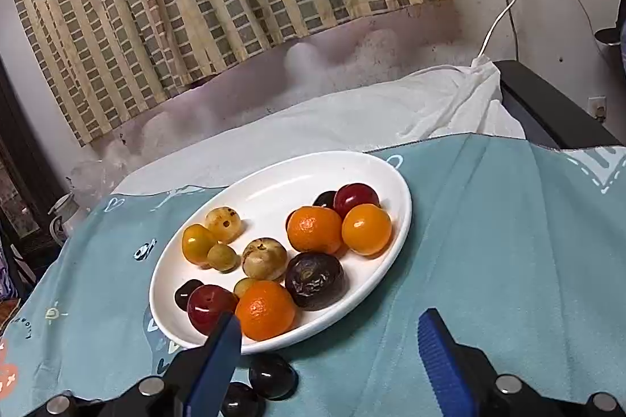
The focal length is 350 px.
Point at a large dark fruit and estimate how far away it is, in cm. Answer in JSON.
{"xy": [315, 281], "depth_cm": 24.7}
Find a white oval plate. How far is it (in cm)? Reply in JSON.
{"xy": [287, 185], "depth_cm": 39.6}
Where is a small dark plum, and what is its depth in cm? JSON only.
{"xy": [243, 407], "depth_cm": 19.6}
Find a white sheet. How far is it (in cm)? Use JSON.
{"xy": [439, 101], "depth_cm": 43.5}
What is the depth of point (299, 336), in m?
0.207
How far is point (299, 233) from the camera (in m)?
0.274
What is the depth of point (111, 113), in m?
1.058
